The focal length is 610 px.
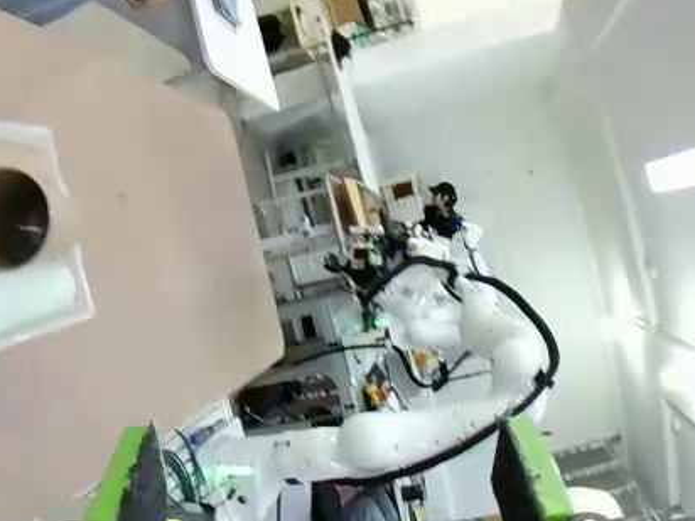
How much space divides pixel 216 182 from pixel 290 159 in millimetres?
3636

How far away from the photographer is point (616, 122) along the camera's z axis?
3.812m

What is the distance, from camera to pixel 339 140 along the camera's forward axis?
4714 millimetres

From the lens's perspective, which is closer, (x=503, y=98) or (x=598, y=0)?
(x=598, y=0)

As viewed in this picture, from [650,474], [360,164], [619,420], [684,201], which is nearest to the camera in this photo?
[684,201]

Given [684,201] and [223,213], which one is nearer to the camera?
[223,213]

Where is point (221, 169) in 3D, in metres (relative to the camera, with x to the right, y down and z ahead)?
(-0.270, -0.196, 1.289)

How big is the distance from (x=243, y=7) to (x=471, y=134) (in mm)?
3707

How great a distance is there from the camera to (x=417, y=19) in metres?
4.582

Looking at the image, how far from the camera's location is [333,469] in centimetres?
119.9

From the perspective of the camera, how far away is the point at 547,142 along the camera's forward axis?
510.8cm

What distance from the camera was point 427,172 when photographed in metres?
5.307

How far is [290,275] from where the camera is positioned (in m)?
3.832

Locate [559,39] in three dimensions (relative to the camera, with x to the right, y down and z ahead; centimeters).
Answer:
(166.0, -170.0, 435.3)

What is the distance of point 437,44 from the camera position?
4.424 meters

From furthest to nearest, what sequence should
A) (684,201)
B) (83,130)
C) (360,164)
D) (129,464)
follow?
(360,164) > (684,201) > (83,130) > (129,464)

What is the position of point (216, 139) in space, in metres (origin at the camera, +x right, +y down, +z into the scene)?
(-0.286, -0.267, 1.304)

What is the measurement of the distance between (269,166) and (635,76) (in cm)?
270.3

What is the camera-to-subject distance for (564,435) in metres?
5.344

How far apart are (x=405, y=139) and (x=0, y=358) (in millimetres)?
4949

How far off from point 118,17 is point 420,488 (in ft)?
9.475

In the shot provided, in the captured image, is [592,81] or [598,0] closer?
[598,0]

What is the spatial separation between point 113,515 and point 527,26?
476.0cm
